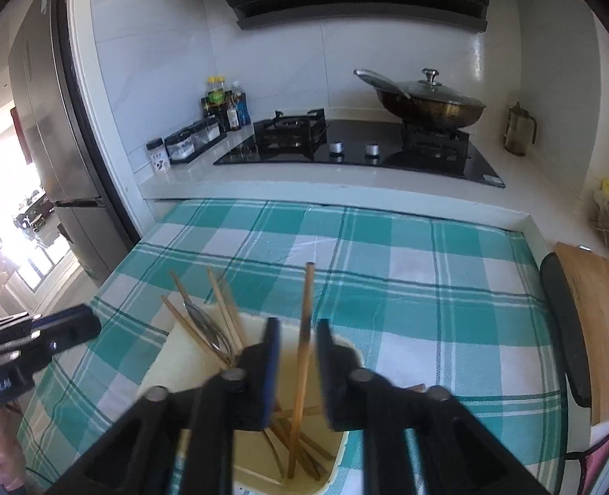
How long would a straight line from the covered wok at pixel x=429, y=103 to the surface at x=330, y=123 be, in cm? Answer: 45 cm
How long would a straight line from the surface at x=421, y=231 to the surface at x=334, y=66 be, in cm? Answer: 75 cm
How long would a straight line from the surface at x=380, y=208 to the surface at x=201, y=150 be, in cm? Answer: 63 cm
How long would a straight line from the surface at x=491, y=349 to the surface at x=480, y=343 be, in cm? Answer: 2 cm
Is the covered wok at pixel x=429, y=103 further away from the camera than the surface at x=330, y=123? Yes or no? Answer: no
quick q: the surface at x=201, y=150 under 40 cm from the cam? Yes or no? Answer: no
